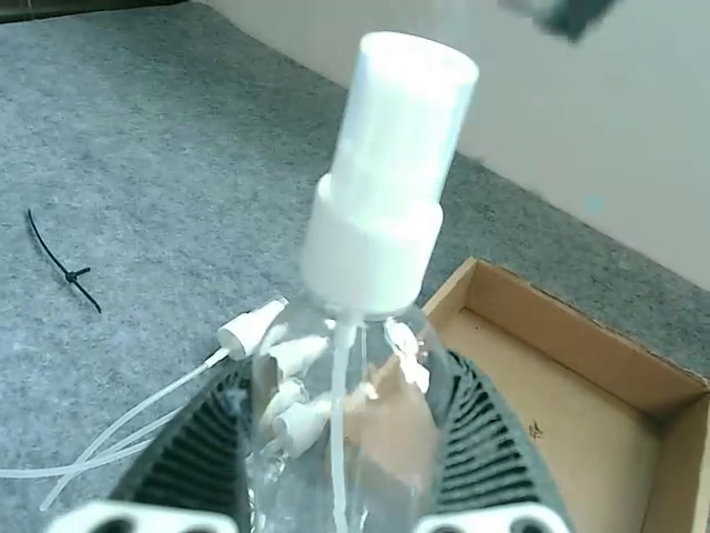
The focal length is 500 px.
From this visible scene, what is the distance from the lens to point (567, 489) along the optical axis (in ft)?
0.84

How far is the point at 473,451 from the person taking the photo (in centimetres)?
9.0

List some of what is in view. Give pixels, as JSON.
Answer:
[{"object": "clear bottle", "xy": [371, 416]}, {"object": "black cable tie", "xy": [61, 267]}]

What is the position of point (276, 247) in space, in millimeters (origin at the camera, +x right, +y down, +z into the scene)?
(-63, -14, 349)

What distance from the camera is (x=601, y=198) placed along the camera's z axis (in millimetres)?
430

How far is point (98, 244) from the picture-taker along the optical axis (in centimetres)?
32.1

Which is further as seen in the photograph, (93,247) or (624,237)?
(624,237)

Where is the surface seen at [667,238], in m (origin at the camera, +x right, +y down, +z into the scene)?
(0.244, -0.024, 0.409)

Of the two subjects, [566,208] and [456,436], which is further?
[566,208]

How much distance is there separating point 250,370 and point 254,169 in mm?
328

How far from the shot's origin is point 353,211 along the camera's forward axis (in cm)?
8.2

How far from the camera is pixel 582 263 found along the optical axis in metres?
0.40

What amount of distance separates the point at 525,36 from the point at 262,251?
279 millimetres

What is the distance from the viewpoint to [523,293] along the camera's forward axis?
1.009 ft

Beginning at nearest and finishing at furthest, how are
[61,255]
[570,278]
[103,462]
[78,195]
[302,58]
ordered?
[103,462] → [61,255] → [78,195] → [570,278] → [302,58]

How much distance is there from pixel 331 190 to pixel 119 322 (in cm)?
24.1

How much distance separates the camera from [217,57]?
1.813 ft

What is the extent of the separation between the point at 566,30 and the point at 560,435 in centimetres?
30.4
